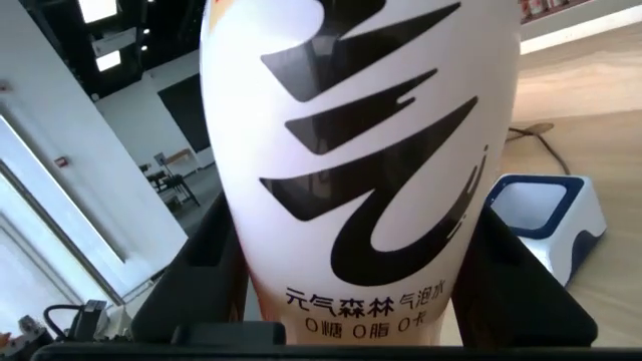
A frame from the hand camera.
Query: Is the point at [625, 303] nearer to the point the photo was taken from than the point at [493, 273]? Reply YES or NO.
Result: NO.
Query: Can you tell if the point at [535, 163] is closer to the camera than the point at [606, 193]? Reply YES or NO.
Result: NO.
Query: I wonder if the point at [569, 208] is further away from the camera than the point at [423, 302]. Reply YES or NO.
Result: YES.
Query: Taking 0.7 m as the threshold, is the point at [573, 27] beyond it from the camera? Reply YES or NO.
Result: NO.
Query: Give the 3D distance separating the point at [569, 208] and the point at [535, 163]. I need it in m. Leave out the unit.
Result: 0.236
